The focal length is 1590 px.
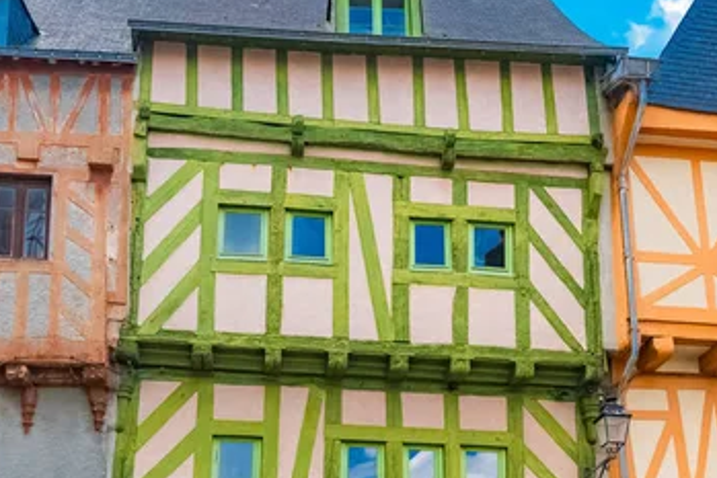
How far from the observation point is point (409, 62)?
14687mm

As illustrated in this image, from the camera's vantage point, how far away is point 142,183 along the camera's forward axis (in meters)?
13.9

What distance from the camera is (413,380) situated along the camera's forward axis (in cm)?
1383

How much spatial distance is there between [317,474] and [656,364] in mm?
3203

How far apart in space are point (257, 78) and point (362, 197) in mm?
1461

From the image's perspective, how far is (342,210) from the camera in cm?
1412

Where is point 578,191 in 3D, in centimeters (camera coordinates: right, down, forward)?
(203, -44, 1461)

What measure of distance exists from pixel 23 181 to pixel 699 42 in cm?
656

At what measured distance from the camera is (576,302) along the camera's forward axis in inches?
561

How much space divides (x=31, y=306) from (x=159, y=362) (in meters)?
1.15

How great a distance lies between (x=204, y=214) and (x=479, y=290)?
2.51 meters

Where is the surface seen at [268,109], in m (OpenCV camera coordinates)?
(-0.81, -1.17, 14.35)

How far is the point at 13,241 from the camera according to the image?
1355cm

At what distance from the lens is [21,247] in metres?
13.5

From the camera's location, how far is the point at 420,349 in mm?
13642

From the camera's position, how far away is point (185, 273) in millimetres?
13701

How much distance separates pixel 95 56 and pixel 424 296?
11.7ft

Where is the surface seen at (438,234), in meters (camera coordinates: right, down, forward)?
(0.72, -0.04, 14.32)
